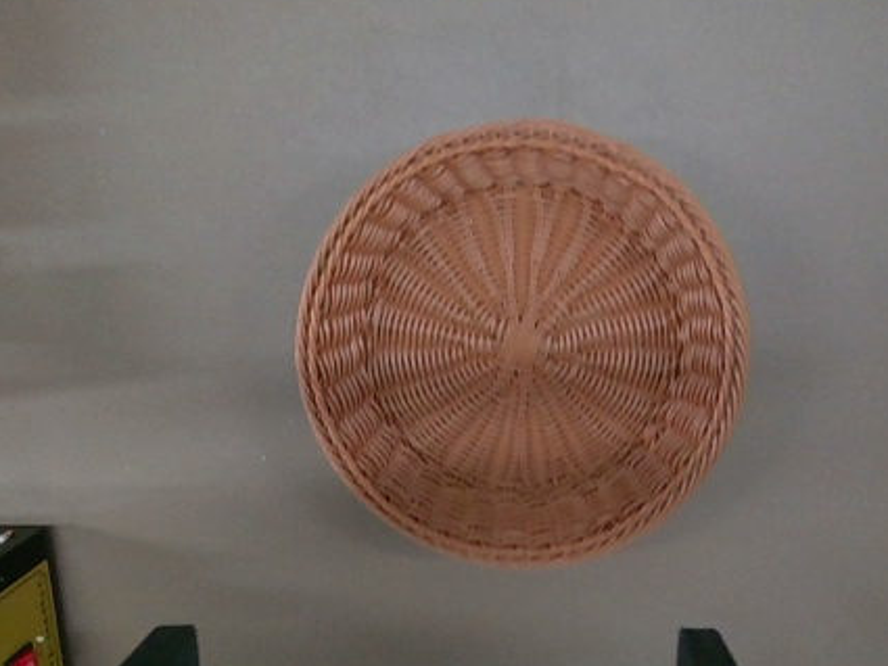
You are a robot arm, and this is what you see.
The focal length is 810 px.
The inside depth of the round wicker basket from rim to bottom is 0.049 meters.
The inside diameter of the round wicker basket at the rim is 0.273 meters.
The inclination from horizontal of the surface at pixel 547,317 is 1°.
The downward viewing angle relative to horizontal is 80°.
